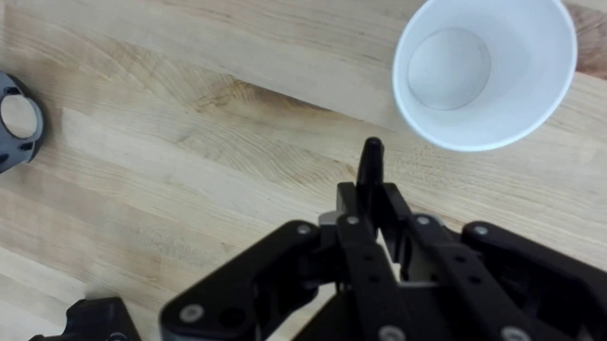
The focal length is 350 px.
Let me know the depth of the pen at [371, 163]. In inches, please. Approximately 6.3 in
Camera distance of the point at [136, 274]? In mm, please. Approximately 412 mm
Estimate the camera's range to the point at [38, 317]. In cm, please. Approximately 46.8 cm
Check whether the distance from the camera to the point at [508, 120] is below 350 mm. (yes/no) Yes
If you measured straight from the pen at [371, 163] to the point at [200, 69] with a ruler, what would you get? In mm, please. Approximately 232 mm
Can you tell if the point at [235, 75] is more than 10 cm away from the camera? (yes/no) Yes
